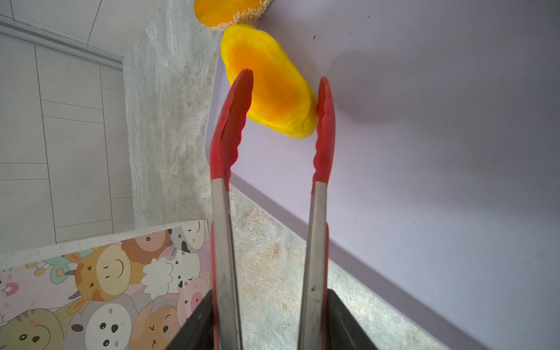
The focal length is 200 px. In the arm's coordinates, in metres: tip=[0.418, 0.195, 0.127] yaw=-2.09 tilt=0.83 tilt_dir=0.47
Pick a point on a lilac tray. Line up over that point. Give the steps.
Lilac tray: at (424, 152)
Where the gripper would land: (347, 246)
Gap right in the image ~ 0.051 m
Gap up in the image ~ 0.072 m
Image right, in the arm's axes = (cos(yaw), sin(yaw)) = (cos(-2.09), sin(-2.09)) = (-0.496, -0.868)
Image up, in the arm's axes = (-sin(yaw), cos(yaw)) = (0.868, -0.496)
Move = gap right * image right + gap up * image up = 0.051 * (-0.496, -0.868) + 0.072 * (0.868, -0.496) = (0.037, -0.080) m
Target = tip + move = (0.418, 0.195) + (0.037, -0.080) = (0.455, 0.115) m
Distance to move = sqrt(0.037**2 + (-0.080)**2) = 0.088 m
Lined up to begin with (within 0.02 m)? 0.088 >= 0.02, so no
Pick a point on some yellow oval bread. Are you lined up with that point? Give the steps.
Yellow oval bread: at (273, 90)
Where the gripper would land: (347, 246)
Gap right in the image ~ -0.044 m
Gap up in the image ~ 0.122 m
Image right, in the arm's axes = (cos(yaw), sin(yaw)) = (cos(-2.09), sin(-2.09)) = (-0.496, -0.868)
Image up, in the arm's axes = (-sin(yaw), cos(yaw)) = (0.868, -0.496)
Move = gap right * image right + gap up * image up = -0.044 * (-0.496, -0.868) + 0.122 * (0.868, -0.496) = (0.128, -0.022) m
Target = tip + move = (0.418, 0.195) + (0.128, -0.022) = (0.546, 0.173) m
Distance to move = sqrt(0.128**2 + (-0.022)**2) = 0.130 m
Lined up (within 0.02 m)? 0.130 >= 0.02, so no
